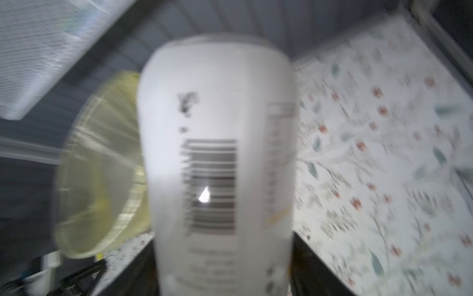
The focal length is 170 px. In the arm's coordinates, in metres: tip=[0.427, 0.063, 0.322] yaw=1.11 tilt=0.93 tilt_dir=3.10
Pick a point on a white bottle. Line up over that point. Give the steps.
White bottle: at (217, 153)
Spot straight below the gripper: (299, 220)
Error right in the picture ≈ 0.022 m (measured parallel to the ground, though from here the point appears left of the landing spot)
Error up in the picture ≈ 0.030 m
Picture right, in the arm's axes = (cos(yaw), sin(yaw)) = (cos(1.11), sin(1.11)) = (0.445, 0.896)
Picture up, in the arm's axes = (-sin(yaw), cos(yaw)) = (-0.896, 0.445)
Move = error right × picture right + error up × picture up = 0.022 × (0.445, 0.896) + 0.030 × (-0.896, 0.445) = (-0.017, 0.033) m
Target = tip + move = (0.427, 0.063) + (-0.017, 0.033) = (0.410, 0.096) m
Length of the move = √((-0.017)² + 0.033²) = 0.037 m
Lined up already (within 0.02 m)? 0.037 ≥ 0.02, so no
